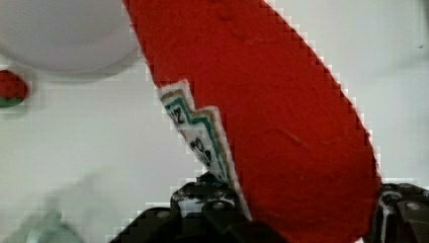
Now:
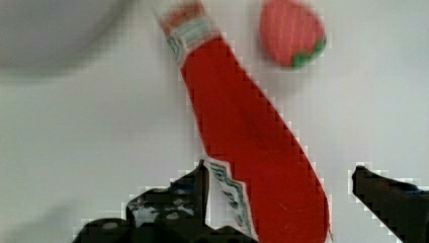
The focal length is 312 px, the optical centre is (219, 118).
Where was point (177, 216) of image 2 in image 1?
on the gripper
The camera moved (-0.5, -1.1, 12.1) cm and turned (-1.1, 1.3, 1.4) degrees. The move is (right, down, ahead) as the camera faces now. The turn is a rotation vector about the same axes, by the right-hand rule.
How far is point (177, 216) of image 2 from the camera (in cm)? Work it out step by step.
Same point in image 1: it moves with the camera, so can't triangulate
Estimated depth ≈ 10.2 cm
